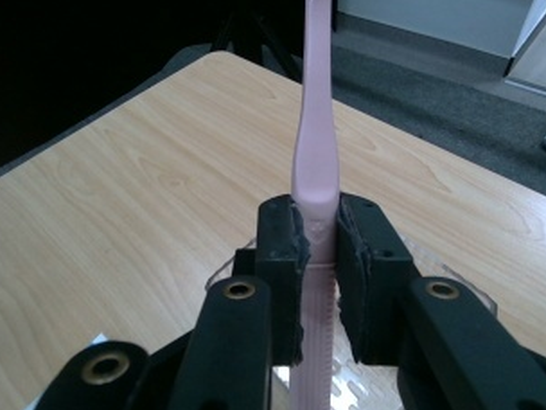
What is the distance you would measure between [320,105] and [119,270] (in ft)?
0.932

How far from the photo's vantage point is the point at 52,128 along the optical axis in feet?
2.809

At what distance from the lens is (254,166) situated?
0.400 metres

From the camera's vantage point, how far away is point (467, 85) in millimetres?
1394

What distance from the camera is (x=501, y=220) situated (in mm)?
326

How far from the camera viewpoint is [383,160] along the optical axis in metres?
0.383

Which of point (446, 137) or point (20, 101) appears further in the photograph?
point (446, 137)

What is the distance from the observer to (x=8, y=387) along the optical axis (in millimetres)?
286

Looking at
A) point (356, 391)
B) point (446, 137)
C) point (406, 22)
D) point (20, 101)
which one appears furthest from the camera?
point (406, 22)

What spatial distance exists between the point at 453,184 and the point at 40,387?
0.375m

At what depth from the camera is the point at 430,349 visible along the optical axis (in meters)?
0.062

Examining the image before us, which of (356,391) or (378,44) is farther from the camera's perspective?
(378,44)

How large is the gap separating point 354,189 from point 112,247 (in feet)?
0.748

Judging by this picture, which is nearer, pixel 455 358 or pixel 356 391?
pixel 455 358

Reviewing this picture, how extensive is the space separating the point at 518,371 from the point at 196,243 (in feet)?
1.022

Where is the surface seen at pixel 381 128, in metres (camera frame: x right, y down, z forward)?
(0.116, -0.081, 0.414)

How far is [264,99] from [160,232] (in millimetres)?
209

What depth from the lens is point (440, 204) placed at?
1.127ft

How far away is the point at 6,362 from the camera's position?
0.298 meters

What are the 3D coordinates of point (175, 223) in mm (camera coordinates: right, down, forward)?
(-90, 17, 363)

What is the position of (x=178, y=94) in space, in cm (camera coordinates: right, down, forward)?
(-11.9, -14.0, 49.5)

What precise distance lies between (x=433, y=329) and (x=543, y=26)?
199.6cm

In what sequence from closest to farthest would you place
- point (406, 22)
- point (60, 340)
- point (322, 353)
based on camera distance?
1. point (322, 353)
2. point (60, 340)
3. point (406, 22)
